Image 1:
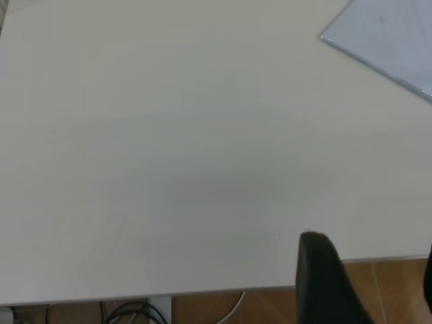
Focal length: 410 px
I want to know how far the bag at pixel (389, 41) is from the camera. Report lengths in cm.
58.8
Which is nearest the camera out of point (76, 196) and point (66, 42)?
point (76, 196)
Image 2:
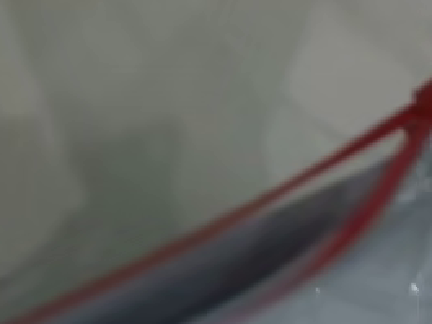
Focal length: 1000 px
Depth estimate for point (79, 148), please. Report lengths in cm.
33.4
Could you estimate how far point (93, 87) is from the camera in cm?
34.7
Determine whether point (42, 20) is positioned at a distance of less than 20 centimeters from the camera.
No.
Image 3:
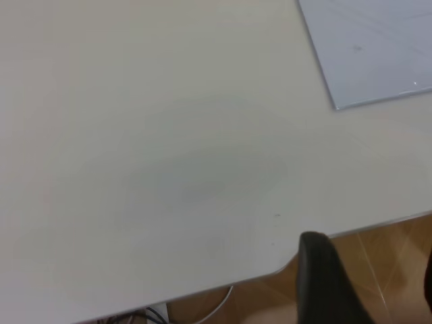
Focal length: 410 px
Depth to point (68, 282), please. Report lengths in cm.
45.6
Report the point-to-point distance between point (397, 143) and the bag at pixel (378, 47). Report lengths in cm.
13.9
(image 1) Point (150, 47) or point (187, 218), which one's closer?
point (187, 218)
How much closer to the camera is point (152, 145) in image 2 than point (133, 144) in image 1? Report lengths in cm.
17.5
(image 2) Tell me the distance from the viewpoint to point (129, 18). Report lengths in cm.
36.9
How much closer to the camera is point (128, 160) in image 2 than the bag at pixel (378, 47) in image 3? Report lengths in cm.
20.5
